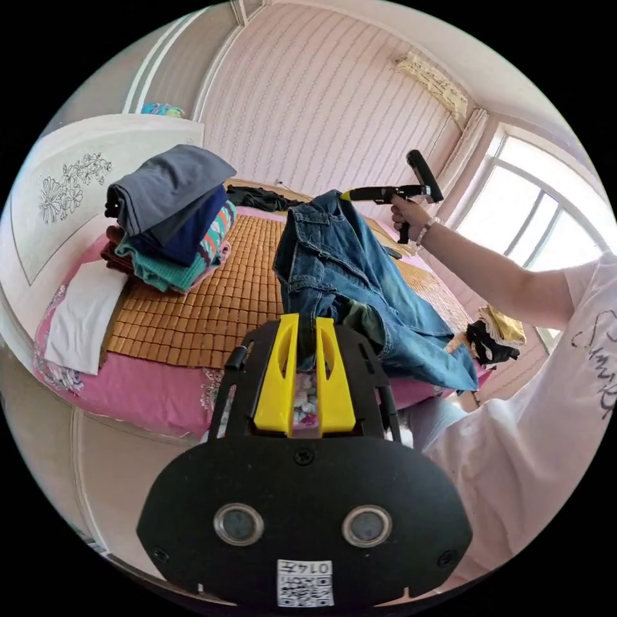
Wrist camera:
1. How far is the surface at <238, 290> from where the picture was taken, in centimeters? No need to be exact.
Approximately 52 cm.
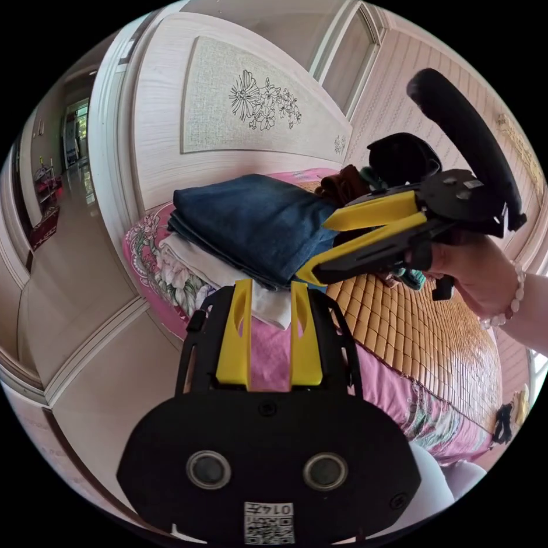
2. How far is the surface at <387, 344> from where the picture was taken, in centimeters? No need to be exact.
Approximately 25 cm.
